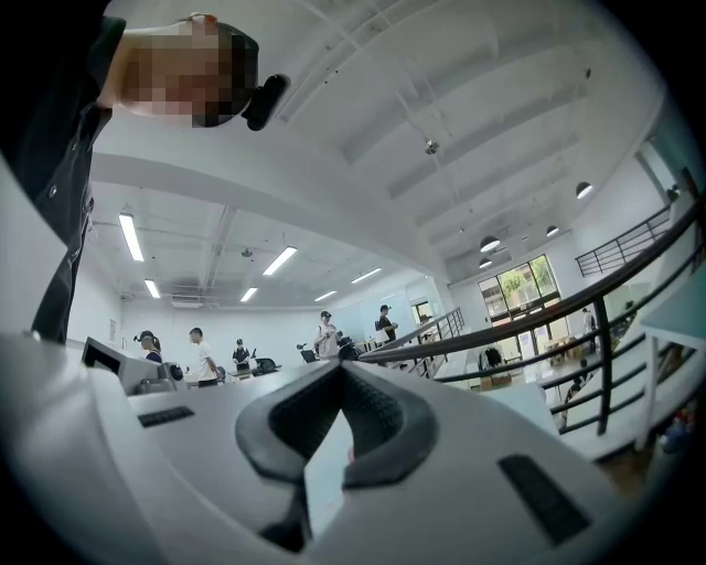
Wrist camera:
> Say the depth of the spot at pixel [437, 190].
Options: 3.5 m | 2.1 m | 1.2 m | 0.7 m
3.5 m
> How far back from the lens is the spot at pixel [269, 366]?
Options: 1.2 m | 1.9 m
1.9 m
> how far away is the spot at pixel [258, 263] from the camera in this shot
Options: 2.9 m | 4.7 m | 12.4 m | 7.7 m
4.7 m
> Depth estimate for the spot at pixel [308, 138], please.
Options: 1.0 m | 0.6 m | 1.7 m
1.7 m
